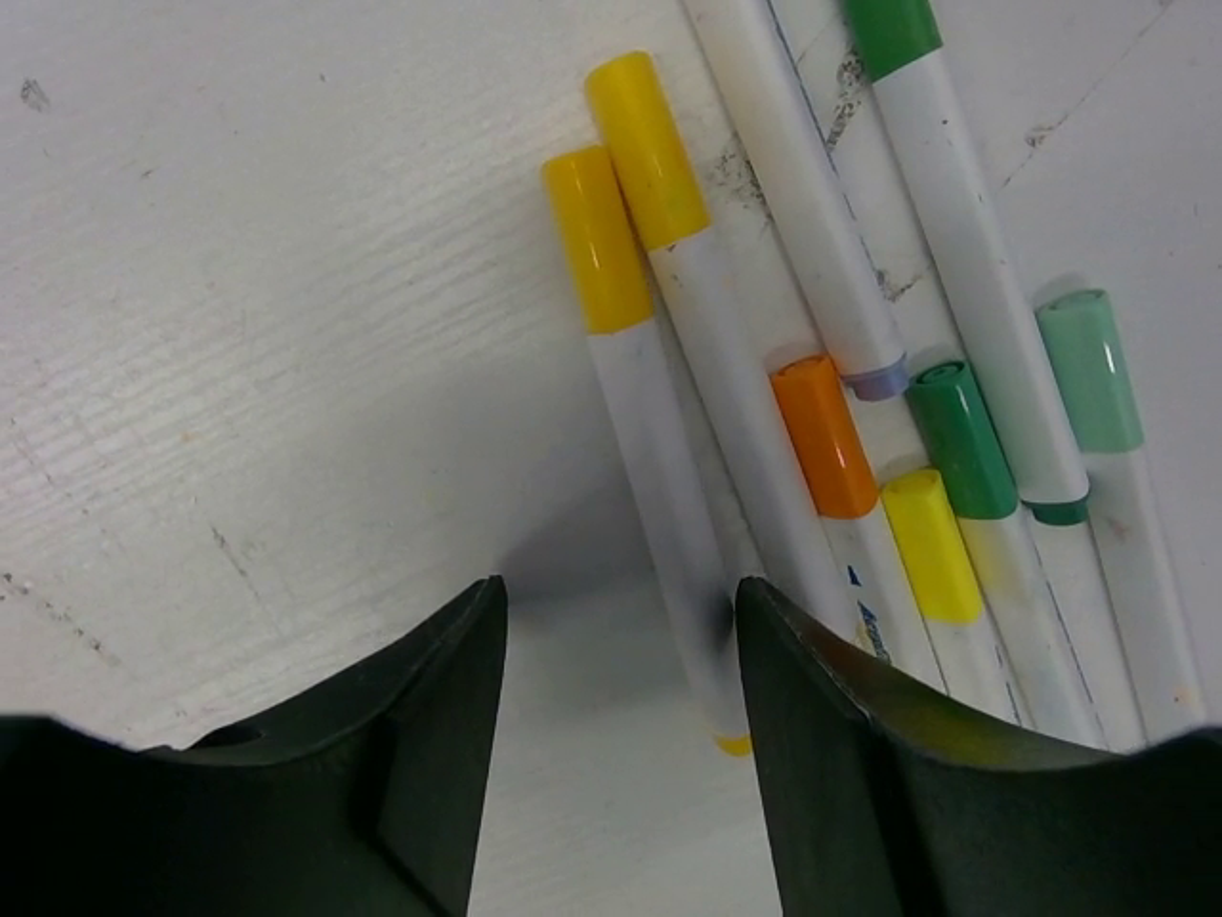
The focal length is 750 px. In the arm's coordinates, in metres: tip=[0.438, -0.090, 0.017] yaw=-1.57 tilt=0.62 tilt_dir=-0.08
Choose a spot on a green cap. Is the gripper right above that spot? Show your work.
Green cap: at (1079, 333)
Going straight down, the gripper lands at: (618, 554)
Gap right in the picture: about 0.087 m
Gap up in the picture: about 0.045 m
Picture right, in the arm's axes = (cos(yaw), sin(yaw)) = (cos(-1.57), sin(-1.57)) = (0.001, -1.000)
Picture up, in the arm's axes = (-sin(yaw), cos(yaw)) = (1.000, 0.001)
Move = gap right * picture right + gap up * picture up = 0.087 * (0.001, -1.000) + 0.045 * (1.000, 0.001) = (0.045, -0.087) m
New position = tip + move = (0.438, -0.090) + (0.045, -0.087) = (0.483, -0.177) m
Distance to move = sqrt(0.045^2 + (-0.087)^2) = 0.098 m
Lined up (within 0.02 m)? 0.098 >= 0.02, so no
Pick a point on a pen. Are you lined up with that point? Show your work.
Pen: at (587, 209)
Going straight down, the gripper lands at: (618, 554)
Gap right in the picture: about -0.006 m
Gap up in the picture: about 0.065 m
Picture right, in the arm's axes = (cos(yaw), sin(yaw)) = (cos(-1.57), sin(-1.57)) = (0.001, -1.000)
Picture up, in the arm's axes = (-sin(yaw), cos(yaw)) = (1.000, 0.001)
Move = gap right * picture right + gap up * picture up = -0.006 * (0.001, -1.000) + 0.065 * (1.000, 0.001) = (0.065, 0.006) m
New position = tip + move = (0.438, -0.090) + (0.065, 0.006) = (0.503, -0.084) m
Distance to move = sqrt(0.065^2 + 0.006^2) = 0.065 m
Lined up (within 0.02 m)? 0.065 >= 0.02, so no
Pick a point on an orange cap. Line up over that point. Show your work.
Orange cap: at (808, 390)
Going straight down, the gripper lands at: (618, 554)
Gap right in the picture: about 0.035 m
Gap up in the picture: about 0.034 m
Picture right, in the arm's axes = (cos(yaw), sin(yaw)) = (cos(-1.57), sin(-1.57)) = (0.001, -1.000)
Picture up, in the arm's axes = (-sin(yaw), cos(yaw)) = (1.000, 0.001)
Move = gap right * picture right + gap up * picture up = 0.035 * (0.001, -1.000) + 0.034 * (1.000, 0.001) = (0.034, -0.035) m
New position = tip + move = (0.438, -0.090) + (0.034, -0.035) = (0.472, -0.125) m
Distance to move = sqrt(0.034^2 + (-0.035)^2) = 0.049 m
Lined up before moving (within 0.02 m)? 0.049 >= 0.02, so no
